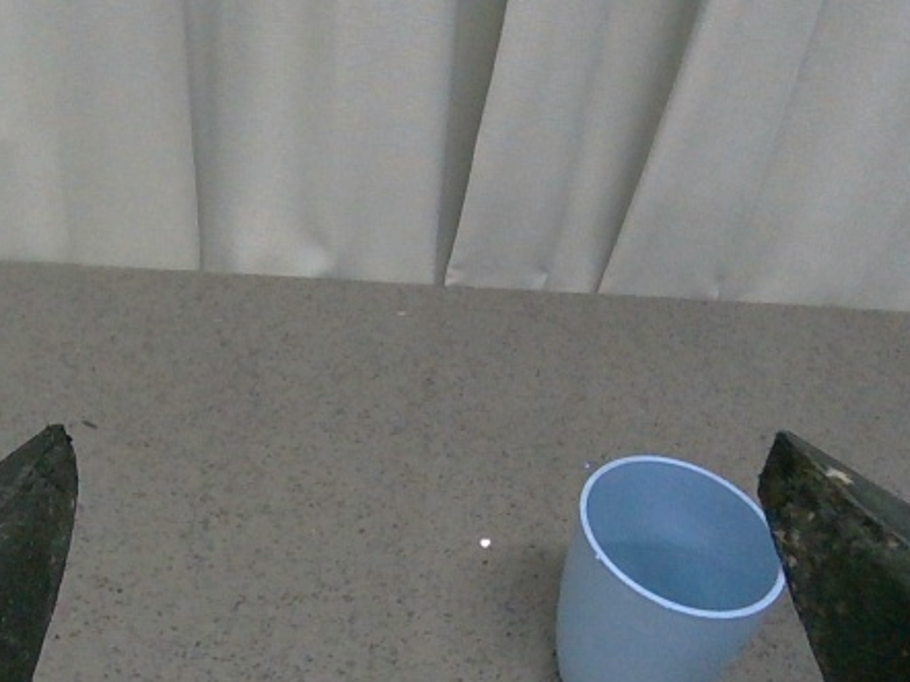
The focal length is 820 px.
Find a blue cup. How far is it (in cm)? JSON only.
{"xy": [674, 577], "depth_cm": 37.6}
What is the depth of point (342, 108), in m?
0.573
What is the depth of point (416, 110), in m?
0.568
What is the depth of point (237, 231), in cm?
64.1
